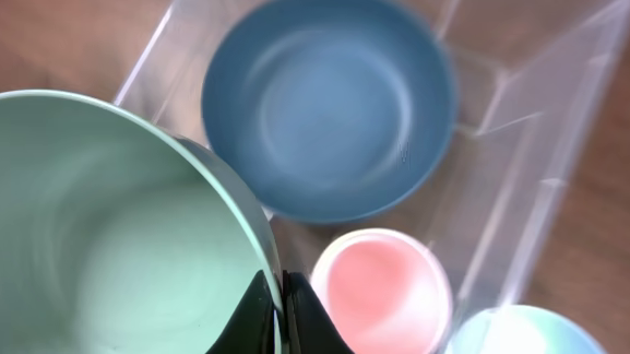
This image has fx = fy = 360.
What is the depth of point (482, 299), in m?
0.269
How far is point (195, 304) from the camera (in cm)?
12.5
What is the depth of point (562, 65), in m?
0.239
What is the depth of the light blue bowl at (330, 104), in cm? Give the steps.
True size ≈ 19.7 cm
Opposite edges: (251, 14), (413, 189)
Size in the image = √((413 − 251)² + (189 − 14)²) = 238 px
Distance = focal length × true size ÷ size in the image = 360 × 19.7 ÷ 238 = 29.8 cm
